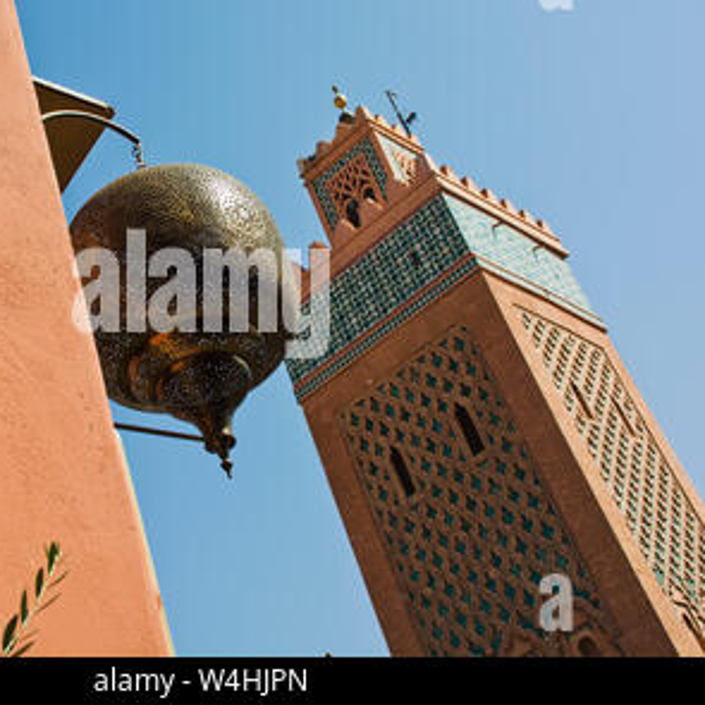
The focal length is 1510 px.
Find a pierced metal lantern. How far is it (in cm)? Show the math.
Location: (201, 350)
Edge pixels: (170, 166), (228, 474)
Apparent span = √((228 − 170)² + (474 − 166)²) = 313 px
Physical span ≈ 85.5 cm
Distance = focal length × physical span / apparent span = 1510 × 85.5 / 313 = 412.5 cm
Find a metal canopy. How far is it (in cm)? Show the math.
Location: (70, 127)
Edge pixels: (63, 87), (65, 187)
Apparent span = √((65 − 63)² + (187 − 87)²) = 100 px
Physical span ≈ 31.8 cm
Distance = focal length × physical span / apparent span = 1510 × 31.8 / 100 = 480.2 cm
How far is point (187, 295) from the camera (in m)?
4.053
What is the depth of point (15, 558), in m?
3.473
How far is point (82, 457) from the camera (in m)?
3.576
